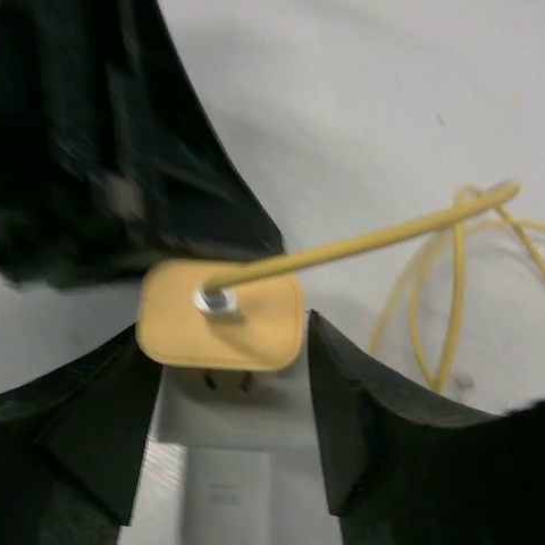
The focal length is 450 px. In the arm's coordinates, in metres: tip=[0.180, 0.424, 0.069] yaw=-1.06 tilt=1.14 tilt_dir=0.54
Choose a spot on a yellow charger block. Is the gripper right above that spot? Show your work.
Yellow charger block: at (259, 340)
Where the gripper would land: (233, 325)
Error right in the picture: about 0.010 m
Error up in the picture: about -0.008 m
Picture right, in the arm's axes = (cos(yaw), sin(yaw)) = (cos(-1.06), sin(-1.06)) = (0.489, -0.872)
Picture up, in the arm's axes = (-sin(yaw), cos(yaw)) = (0.872, 0.489)
Move = error right * picture right + error up * picture up = 0.010 * (0.489, -0.872) + (-0.008) * (0.872, 0.489) = (-0.002, -0.013) m
Target = tip + move = (0.180, 0.424) + (-0.002, -0.013) = (0.178, 0.411) m
Distance to move = sqrt((-0.002)^2 + (-0.013)^2) = 0.013 m
Lined up (within 0.02 m)? 0.013 < 0.02, so yes
